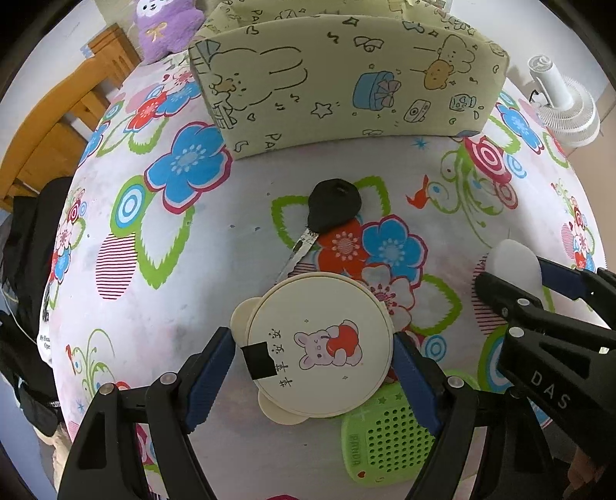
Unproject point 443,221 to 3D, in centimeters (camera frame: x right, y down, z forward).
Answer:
(8.8, -3.1, 13.6)

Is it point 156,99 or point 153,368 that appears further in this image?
point 156,99

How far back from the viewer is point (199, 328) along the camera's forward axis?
0.128 meters

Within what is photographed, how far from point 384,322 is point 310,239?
0.062 meters

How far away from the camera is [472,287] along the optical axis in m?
0.126

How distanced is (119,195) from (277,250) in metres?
0.167

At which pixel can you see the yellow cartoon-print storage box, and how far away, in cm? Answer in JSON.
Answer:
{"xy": [347, 85], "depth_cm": 10.0}

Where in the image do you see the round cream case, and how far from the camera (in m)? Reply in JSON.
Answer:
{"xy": [320, 346], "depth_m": 0.107}

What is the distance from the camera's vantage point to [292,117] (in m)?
0.121

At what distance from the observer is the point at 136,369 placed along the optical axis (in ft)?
0.401

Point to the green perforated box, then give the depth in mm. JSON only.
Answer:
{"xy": [379, 442], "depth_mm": 102}

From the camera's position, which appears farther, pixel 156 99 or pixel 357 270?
pixel 156 99

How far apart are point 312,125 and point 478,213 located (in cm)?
13.1

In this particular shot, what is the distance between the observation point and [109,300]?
13.5 centimetres

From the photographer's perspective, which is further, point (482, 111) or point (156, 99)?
point (156, 99)

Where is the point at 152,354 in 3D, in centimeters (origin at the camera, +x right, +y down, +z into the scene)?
(-10.6, 5.7, 12.5)

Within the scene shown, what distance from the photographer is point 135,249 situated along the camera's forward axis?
14.3cm

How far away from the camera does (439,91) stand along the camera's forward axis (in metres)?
0.102

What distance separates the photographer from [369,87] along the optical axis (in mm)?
102

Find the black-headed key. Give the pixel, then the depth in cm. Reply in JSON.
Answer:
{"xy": [327, 215], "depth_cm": 13.6}

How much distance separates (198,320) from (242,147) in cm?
11.6
